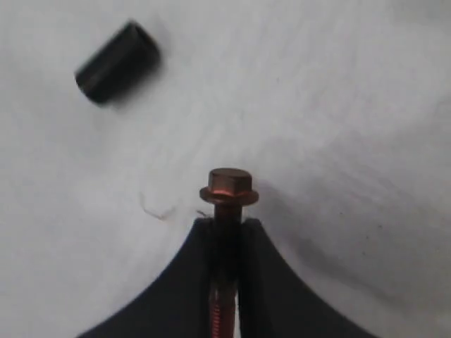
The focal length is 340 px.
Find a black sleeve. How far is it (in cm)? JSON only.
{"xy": [115, 64], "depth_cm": 13.2}
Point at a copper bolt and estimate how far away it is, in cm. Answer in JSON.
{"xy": [228, 189], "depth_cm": 10.4}
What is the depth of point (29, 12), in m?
0.162
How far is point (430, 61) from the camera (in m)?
0.116
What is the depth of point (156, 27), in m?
0.144
